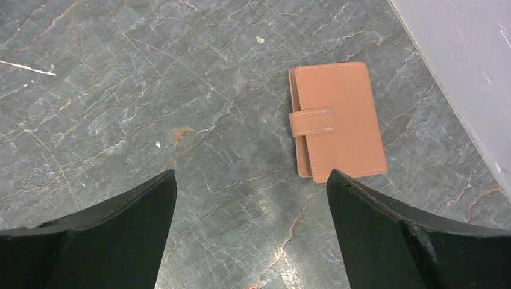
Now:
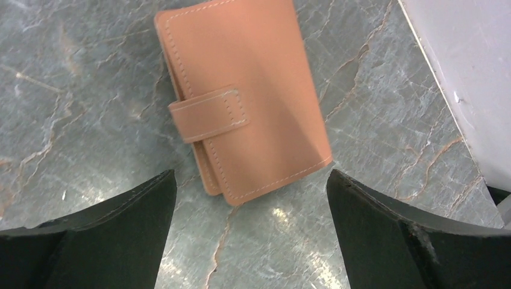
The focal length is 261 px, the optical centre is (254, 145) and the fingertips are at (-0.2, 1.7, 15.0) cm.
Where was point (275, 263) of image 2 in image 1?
[335, 249]
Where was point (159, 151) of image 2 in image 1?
[272, 144]
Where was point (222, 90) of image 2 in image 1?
[322, 109]
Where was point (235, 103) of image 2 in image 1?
[329, 118]
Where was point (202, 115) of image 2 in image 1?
[308, 121]
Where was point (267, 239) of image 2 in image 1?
[332, 227]
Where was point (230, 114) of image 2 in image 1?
[324, 123]
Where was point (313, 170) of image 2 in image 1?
[373, 172]
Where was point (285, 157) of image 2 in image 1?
[355, 159]
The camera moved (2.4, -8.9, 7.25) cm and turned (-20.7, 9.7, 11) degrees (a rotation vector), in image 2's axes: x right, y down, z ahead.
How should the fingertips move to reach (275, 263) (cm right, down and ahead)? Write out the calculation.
In image 1: (335, 249)
Lens distortion: small
Corrected for the turn = (335, 249) rotated by (20.7, -9.7, -11) degrees = (293, 137)
Parallax in y = 137 − 263 = -126 px
Pixels from centre = 137 − 145 = -8 px
Depth = (focal length × move down − pixels from centre × move ahead) ÷ parallax = (261 × (-8.9) − (-8) × 7.25) ÷ (-126) = (-2322.9 − (-58)) ÷ (-126) = -2264.9 ÷ (-126) = 18.0 cm
Right of the camera = (x − centre x) × depth ÷ focal length = (275 − 254) × 18.0 ÷ 261 = 1.4 cm
Down from the camera = (y − centre y) × depth ÷ focal length = (263 − 145) × 18.0 ÷ 261 = 8.1 cm
Offset = (right, down, depth) − fingertips = (1.4, 8.1, 18.0) − (-0.2, 1.7, 15.0) = (1.6, 6.4, 3.0) cm
Is that point where the fingertips would close? no
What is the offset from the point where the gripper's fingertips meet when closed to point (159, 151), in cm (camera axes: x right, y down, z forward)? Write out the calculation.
In image 1: (272, 144)
Lens distortion: small
Corrected for the turn = (272, 144) rotated by (20.7, -9.7, -11) degrees = (217, 46)
Parallax in y = 46 − 151 = -105 px
Pixels from centre = 46 − 145 = -99 px
Depth = (focal length × move down − pixels from centre × move ahead) ÷ parallax = (261 × (-8.9) − (-99) × 7.25) ÷ (-105) = (-2322.9 − (-717.75)) ÷ (-105) = -1605.15 ÷ (-105) = 15.3 cm
Right of the camera = (x − centre x) × depth ÷ focal length = (159 − 254) × 15.3 ÷ 261 = -5.6 cm
Down from the camera = (y − centre y) × depth ÷ focal length = (151 − 145) × 15.3 ÷ 261 = 0.4 cm
Offset = (right, down, depth) − fingertips = (-5.6, 0.4, 15.3) − (-0.2, 1.7, 15.0) = (-5.4, -1.3, 0.3) cm
Is that point where the fingertips would close? no
